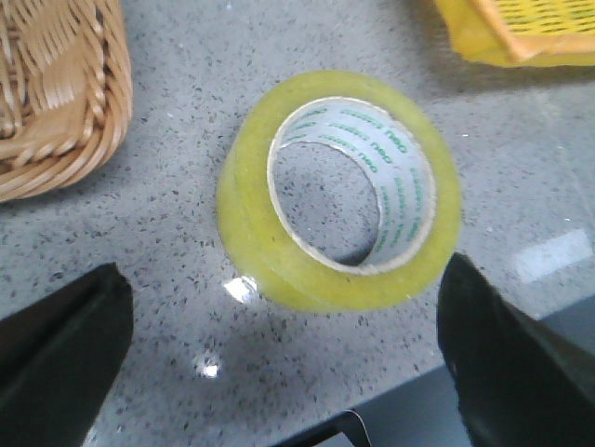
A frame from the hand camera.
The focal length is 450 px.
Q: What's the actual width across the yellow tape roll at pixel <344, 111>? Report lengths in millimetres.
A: 115 mm.
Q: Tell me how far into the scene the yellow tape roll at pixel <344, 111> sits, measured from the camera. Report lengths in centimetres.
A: 22.5 cm.
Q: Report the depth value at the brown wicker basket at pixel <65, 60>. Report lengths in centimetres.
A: 17.9 cm.
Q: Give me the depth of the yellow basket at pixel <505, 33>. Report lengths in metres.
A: 0.233 m.
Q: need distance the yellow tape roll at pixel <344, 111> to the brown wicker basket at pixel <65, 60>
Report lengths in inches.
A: 4.8 in.
